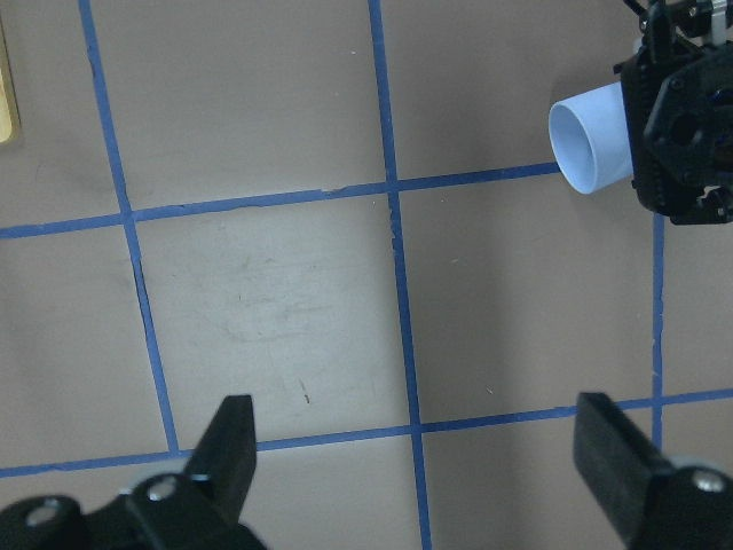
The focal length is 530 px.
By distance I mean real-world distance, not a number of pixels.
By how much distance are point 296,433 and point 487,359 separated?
0.637 ft

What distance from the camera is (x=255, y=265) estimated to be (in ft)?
1.58

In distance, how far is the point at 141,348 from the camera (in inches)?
19.24

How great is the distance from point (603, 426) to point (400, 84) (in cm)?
39.2

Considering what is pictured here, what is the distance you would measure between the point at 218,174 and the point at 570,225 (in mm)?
320

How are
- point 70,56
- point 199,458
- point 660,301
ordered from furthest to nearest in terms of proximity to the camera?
point 660,301 > point 70,56 > point 199,458

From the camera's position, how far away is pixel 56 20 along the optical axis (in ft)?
1.45

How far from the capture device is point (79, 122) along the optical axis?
0.46 m

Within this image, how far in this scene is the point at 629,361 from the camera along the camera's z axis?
50.3 centimetres

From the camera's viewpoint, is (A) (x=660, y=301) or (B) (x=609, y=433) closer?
(B) (x=609, y=433)

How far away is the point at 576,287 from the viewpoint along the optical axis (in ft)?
1.61

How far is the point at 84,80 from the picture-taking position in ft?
1.48

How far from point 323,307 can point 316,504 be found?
0.641 ft

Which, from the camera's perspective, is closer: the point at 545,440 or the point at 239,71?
the point at 239,71

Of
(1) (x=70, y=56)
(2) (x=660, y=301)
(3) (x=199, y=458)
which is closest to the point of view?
(3) (x=199, y=458)

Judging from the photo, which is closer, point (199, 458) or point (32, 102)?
point (199, 458)

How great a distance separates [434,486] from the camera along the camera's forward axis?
1.692ft

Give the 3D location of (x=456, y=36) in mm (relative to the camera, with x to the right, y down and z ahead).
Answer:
(74, -207, 455)

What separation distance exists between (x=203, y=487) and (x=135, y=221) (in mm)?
416

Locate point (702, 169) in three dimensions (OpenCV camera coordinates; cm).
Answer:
(16.9, -5.5, 26.8)

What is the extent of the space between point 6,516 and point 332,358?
0.41 meters

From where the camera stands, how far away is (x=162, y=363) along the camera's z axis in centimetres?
49.1

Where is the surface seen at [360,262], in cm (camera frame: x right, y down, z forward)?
(-0.8, -1.3, 48.3)
